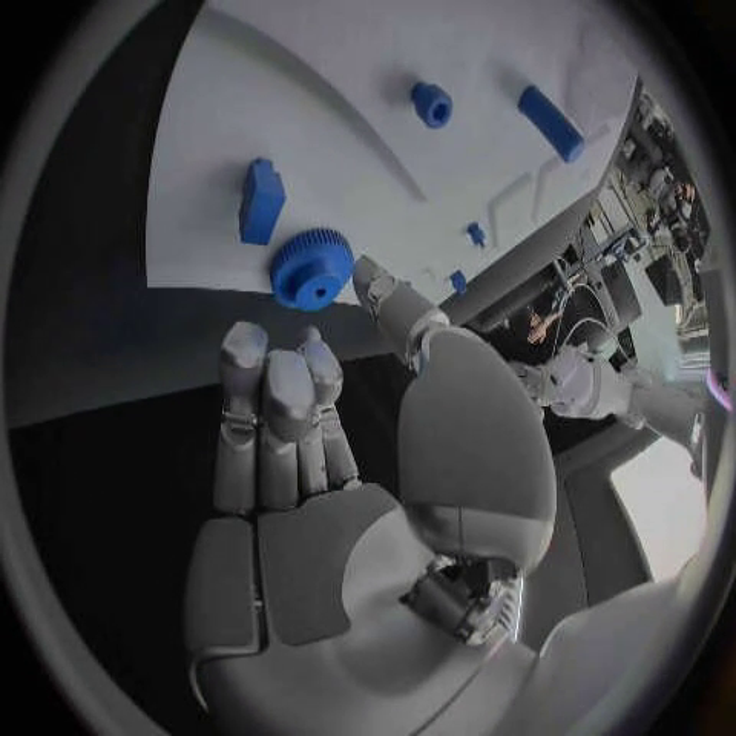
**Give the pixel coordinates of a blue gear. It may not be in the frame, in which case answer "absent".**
(313, 269)

